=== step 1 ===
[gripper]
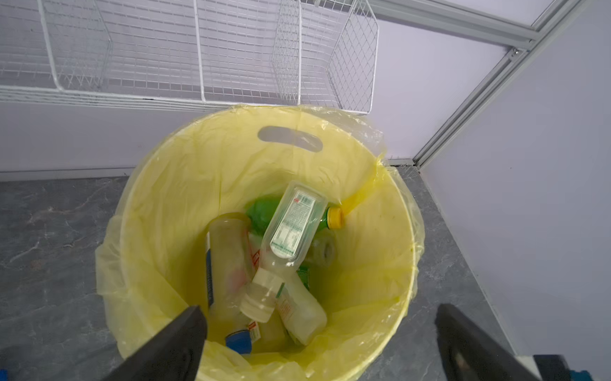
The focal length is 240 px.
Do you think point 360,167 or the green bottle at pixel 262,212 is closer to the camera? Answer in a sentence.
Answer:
That would be point 360,167.
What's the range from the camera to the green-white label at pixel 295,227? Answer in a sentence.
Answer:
It's about 0.297 m away.
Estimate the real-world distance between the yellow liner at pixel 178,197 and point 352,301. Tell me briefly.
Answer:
Approximately 0.236 m.
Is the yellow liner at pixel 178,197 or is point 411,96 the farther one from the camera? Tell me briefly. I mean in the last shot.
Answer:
Point 411,96, I'd say.
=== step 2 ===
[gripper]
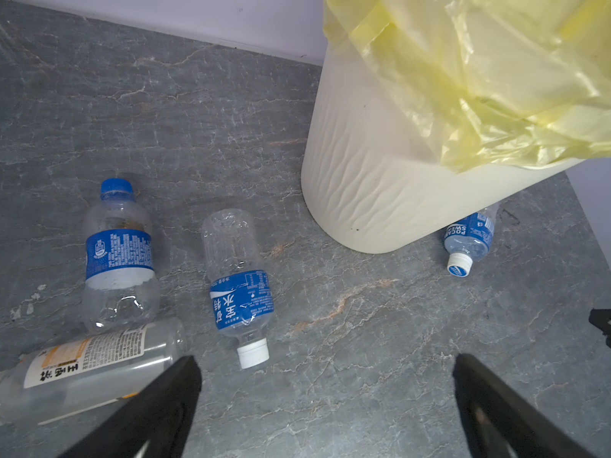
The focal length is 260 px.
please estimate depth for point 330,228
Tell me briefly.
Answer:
Roughly 0.365 m.
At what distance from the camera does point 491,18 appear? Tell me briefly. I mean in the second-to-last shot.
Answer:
Estimated at 0.426 m.
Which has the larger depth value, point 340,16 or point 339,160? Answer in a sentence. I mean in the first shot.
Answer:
Point 340,16 is farther.
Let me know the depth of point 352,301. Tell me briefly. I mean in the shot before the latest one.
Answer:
0.293 m, roughly.
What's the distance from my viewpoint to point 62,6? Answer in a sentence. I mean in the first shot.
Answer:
Its depth is about 0.307 m.
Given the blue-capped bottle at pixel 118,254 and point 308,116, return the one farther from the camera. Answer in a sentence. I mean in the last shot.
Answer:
It's point 308,116.
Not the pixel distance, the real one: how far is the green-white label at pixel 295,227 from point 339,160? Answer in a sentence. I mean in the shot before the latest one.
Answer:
I get 0.106 m.
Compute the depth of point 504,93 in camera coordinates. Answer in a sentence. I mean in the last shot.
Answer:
Its depth is about 0.120 m.
